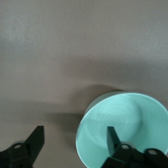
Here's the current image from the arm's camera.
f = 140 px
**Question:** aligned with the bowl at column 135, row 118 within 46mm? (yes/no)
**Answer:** No.

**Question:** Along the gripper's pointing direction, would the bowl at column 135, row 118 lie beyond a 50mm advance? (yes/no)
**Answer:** No.

